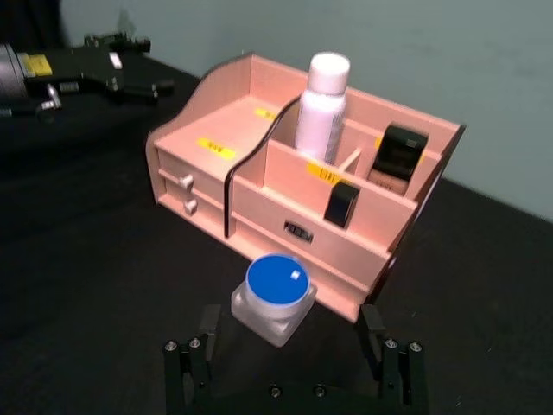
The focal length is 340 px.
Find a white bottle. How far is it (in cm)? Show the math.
Position in the image: (321, 107)
Opposite edges: (313, 158), (331, 52)
Size in pixels = √((331 − 313)² + (158 − 52)²) = 108 px
Physical size ≈ 9.8 cm
Distance from the camera = focal length × physical size ÷ size in pixels = 340 × 9.8 ÷ 108 = 30.9 cm
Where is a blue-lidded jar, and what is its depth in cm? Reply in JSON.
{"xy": [272, 298], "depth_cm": 27.1}
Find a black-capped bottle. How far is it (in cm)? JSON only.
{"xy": [397, 156], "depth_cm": 30.7}
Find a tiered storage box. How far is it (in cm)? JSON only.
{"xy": [194, 130], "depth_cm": 39.4}
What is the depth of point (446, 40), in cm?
43.8
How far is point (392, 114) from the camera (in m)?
0.38
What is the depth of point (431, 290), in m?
0.36
